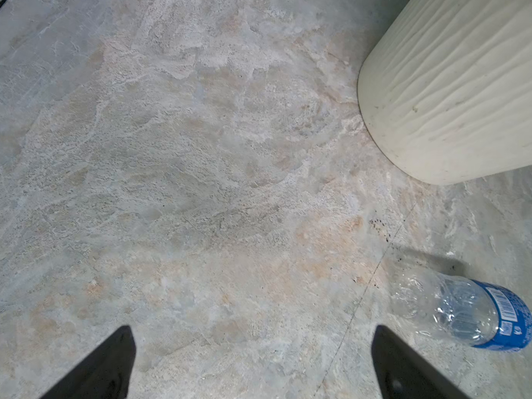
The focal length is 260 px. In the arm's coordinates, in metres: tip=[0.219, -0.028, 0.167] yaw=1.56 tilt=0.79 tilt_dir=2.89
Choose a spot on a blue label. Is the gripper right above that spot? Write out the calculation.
Blue label: pixel (513, 337)
Spot straight below the gripper: (209, 298)
Gap right in the image ≈ 0.286 m
Gap up in the image ≈ -0.037 m
Image right, in the arm's axes = (cos(yaw), sin(yaw)) = (cos(1.56), sin(1.56)) = (0.011, 1.000)
Image up, in the arm's axes = (-sin(yaw), cos(yaw)) = (-1.000, 0.011)
Move = gap right × image right + gap up × image up = 0.286 × (0.011, 1.000) + (-0.037) × (-1.000, 0.011) = (0.040, 0.286) m
Goal = tip + move = (0.219, -0.028) + (0.040, 0.286) = (0.259, 0.258) m
Distance to move = √(0.040² + 0.286²) = 0.289 m
Lined up (within 0.02 m)? 0.289 ≥ 0.02, so no
